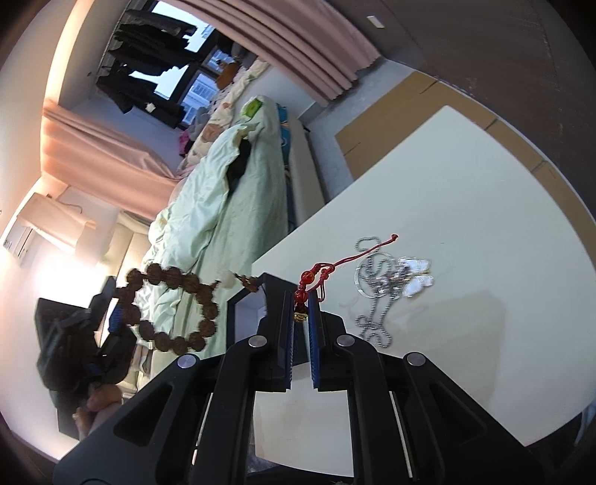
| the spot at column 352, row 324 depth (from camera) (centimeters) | 23.7 |
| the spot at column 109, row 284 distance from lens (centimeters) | 14.2 |
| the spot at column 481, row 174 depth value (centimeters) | 17.2 |
